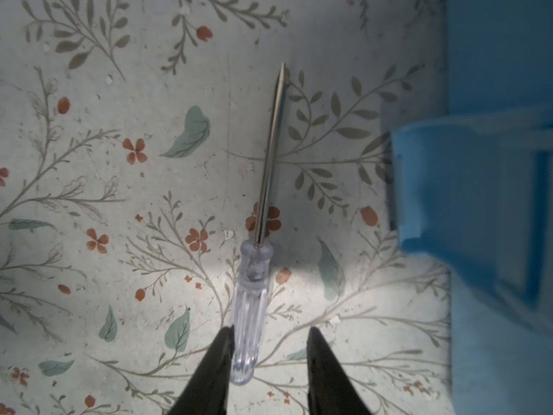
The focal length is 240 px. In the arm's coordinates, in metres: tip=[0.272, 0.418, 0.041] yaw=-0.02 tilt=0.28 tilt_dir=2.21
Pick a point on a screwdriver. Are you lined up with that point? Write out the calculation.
Screwdriver: pixel (250, 296)
Where the gripper would land: (277, 295)
Gap right in the picture ≈ -0.012 m
Gap up in the picture ≈ 0.001 m
Picture right, in the arm's axes = (cos(yaw), sin(yaw)) = (cos(-0.02), sin(-0.02)) = (1.000, -0.020)
Picture up, in the arm's axes = (-sin(yaw), cos(yaw)) = (0.020, 1.000)
Move = gap right × picture right + gap up × picture up = -0.012 × (1.000, -0.020) + 0.001 × (0.020, 1.000) = (-0.012, 0.001) m
Goal = tip + move = (0.272, 0.418) + (-0.012, 0.001) = (0.260, 0.419) m
Length of the move = √((-0.012)² + 0.001²) = 0.012 m
Lined up (within 0.02 m)? 0.012 < 0.02, so yes
